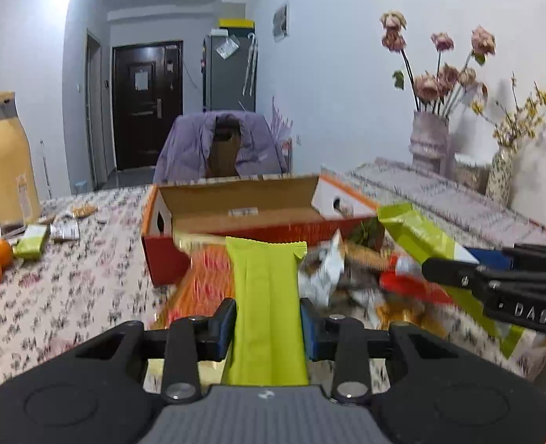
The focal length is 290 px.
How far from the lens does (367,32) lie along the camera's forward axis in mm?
1183

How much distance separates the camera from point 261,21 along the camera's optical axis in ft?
8.492

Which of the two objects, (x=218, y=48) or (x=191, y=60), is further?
(x=191, y=60)

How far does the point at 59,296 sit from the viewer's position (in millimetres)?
290

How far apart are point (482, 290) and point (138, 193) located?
0.736 meters

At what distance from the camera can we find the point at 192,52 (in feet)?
13.295

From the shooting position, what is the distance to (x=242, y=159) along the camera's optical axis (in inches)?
52.68

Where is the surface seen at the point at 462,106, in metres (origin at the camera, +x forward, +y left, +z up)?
(0.784, -0.639, 0.393)

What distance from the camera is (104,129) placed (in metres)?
3.656

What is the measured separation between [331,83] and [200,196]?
4.608 ft

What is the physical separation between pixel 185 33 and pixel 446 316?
501.3 cm

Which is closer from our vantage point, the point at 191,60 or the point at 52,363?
the point at 52,363

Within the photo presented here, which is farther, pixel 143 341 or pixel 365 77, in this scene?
pixel 365 77

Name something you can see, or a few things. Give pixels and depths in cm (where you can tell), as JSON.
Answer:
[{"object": "yellow flask", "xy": [7, 160]}, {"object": "plain lime-green snack bar", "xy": [266, 286], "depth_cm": 14.6}, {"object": "purple jacket", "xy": [189, 145], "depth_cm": 126.1}, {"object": "patterned tablecloth", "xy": [74, 305], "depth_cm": 28.0}, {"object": "open orange cardboard box", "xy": [239, 211], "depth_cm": 56.3}]

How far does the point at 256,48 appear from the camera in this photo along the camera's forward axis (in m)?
2.811

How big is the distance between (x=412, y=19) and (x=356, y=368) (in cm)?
131.0

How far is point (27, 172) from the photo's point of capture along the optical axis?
473mm

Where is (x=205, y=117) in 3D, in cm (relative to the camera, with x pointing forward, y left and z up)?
(127.9, 30.9, 48.4)
